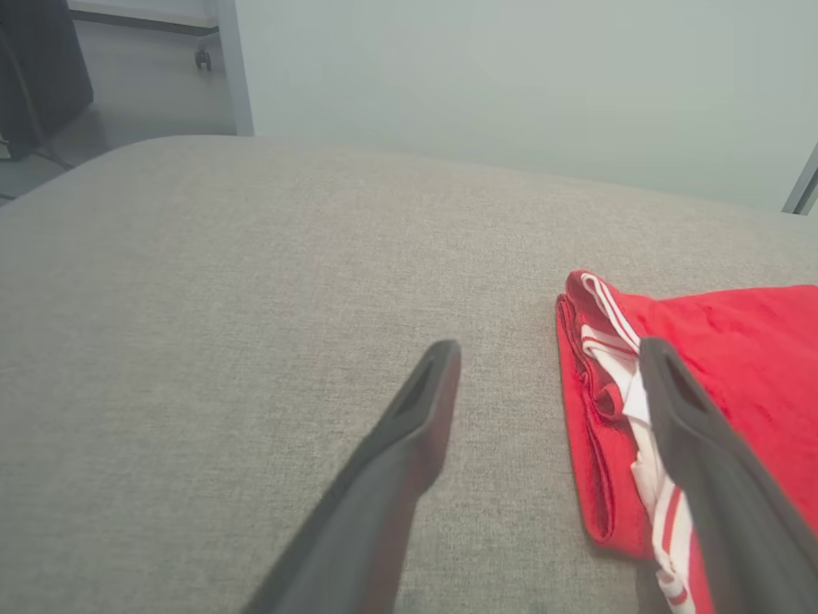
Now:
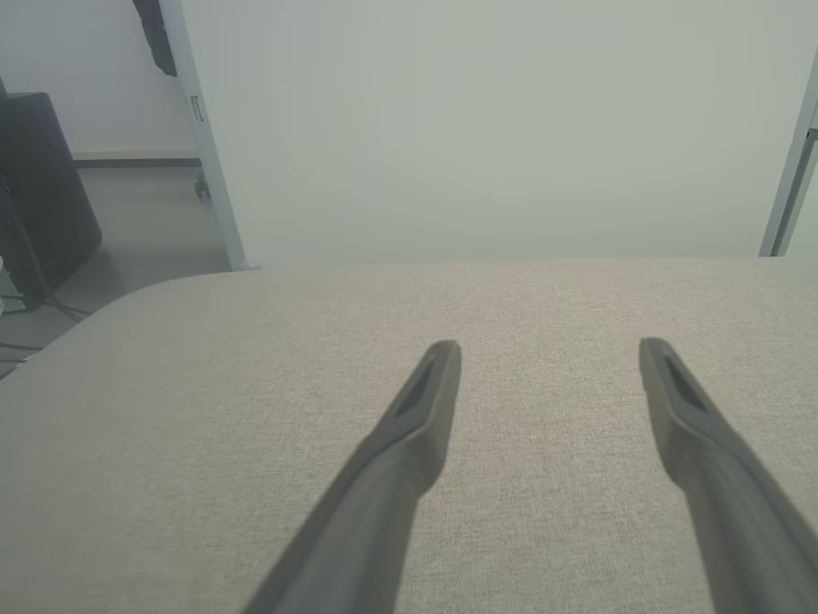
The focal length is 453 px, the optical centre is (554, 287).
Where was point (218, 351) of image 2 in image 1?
[243, 207]
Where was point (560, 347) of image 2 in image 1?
[596, 258]
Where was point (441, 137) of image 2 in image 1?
[480, 33]
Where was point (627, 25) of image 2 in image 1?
out of view
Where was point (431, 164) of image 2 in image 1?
[465, 61]
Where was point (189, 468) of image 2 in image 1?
[217, 312]
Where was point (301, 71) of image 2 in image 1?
out of view
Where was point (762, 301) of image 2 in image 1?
[794, 251]
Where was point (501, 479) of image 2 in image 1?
[539, 367]
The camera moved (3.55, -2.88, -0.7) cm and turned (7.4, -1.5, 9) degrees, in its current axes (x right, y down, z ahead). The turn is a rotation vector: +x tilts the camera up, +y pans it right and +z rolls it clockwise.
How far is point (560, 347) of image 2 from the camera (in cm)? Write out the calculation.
In image 1: (596, 258)
Lens distortion: small
Corrected for the turn = (596, 258) rotated by (-7.4, 1.5, -9) degrees = (607, 309)
Shift in x = 607 - 560 = 47 px
Pixels from centre = 607 - 554 = 53 px
Depth = (focal length * move right - pixels from centre * move ahead) / shift = (453 * 3.55 - 53 * (-0.7)) / 47 = (1608.15 - (-37.1)) / 47 = 1645.25 / 47 = 35.0 cm
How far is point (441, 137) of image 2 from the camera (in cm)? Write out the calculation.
In image 1: (480, 33)
Lens distortion: small
Corrected for the turn = (480, 33) rotated by (-7.4, 1.5, -9) degrees = (464, 118)
Shift in x = 464 - 441 = 23 px
Pixels from centre = 464 - 554 = -90 px
Depth = (focal length * move right - pixels from centre * move ahead) / shift = (453 * 3.55 - (-90) * (-0.7)) / 23 = (1608.15 - 63) / 23 = 1545.15 / 23 = 67.2 cm
